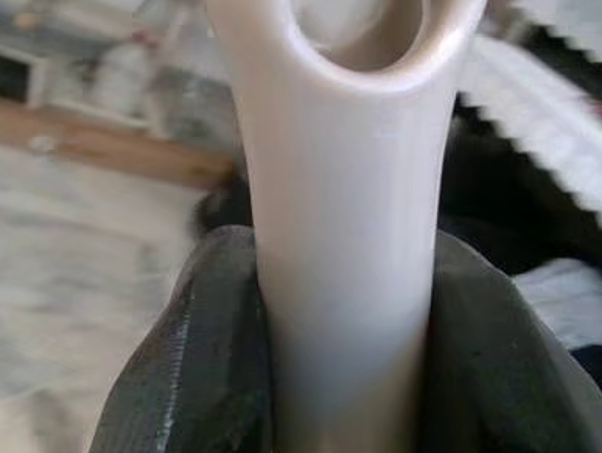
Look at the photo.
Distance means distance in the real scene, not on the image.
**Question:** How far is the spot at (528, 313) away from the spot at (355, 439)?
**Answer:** 1.0 inches

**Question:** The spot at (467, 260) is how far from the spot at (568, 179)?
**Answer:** 46.0 inches

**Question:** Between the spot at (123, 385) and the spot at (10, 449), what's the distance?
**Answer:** 40.7 inches

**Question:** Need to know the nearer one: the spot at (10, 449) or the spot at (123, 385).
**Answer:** the spot at (123, 385)

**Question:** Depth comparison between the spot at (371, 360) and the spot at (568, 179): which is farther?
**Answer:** the spot at (568, 179)

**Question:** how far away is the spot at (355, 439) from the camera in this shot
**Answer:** 3.1 inches

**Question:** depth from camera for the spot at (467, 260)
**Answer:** 3.1 inches

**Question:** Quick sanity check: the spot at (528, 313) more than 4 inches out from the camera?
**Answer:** no

